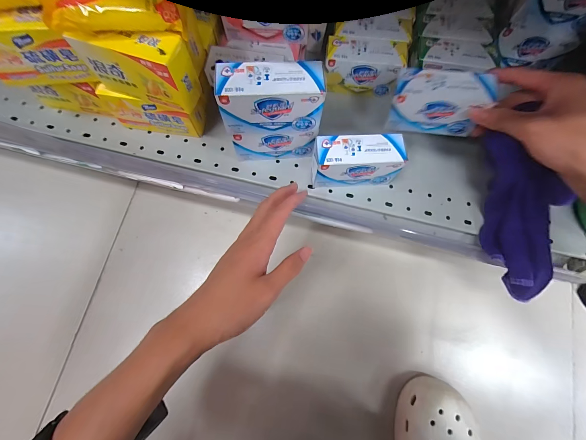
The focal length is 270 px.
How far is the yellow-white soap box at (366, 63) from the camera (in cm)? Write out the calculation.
Edges: (324, 57), (407, 64)
Actual span ≈ 10.9 cm
Apparent span = √((407 − 324)² + (64 − 57)²) = 83 px
Distance = focal length × actual span ÷ apparent span = 270 × 10.9 ÷ 83 = 35.5 cm
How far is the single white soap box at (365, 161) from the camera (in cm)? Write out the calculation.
Edges: (313, 163), (407, 159)
Actual span ≈ 11.2 cm
Apparent span = √((407 − 313)² + (163 − 159)²) = 94 px
Distance = focal length × actual span ÷ apparent span = 270 × 11.2 ÷ 94 = 32.2 cm
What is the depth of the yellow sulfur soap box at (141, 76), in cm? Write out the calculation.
Edges: (64, 38), (197, 72)
Actual span ≈ 13.4 cm
Apparent span = √((197 − 64)² + (72 − 38)²) = 137 px
Distance = focal length × actual span ÷ apparent span = 270 × 13.4 ÷ 137 = 26.4 cm
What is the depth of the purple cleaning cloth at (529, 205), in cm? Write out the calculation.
Edges: (520, 143), (514, 299)
Actual span ≈ 17.5 cm
Apparent span = √((520 − 514)² + (299 − 143)²) = 156 px
Distance = focal length × actual span ÷ apparent span = 270 × 17.5 ÷ 156 = 30.3 cm
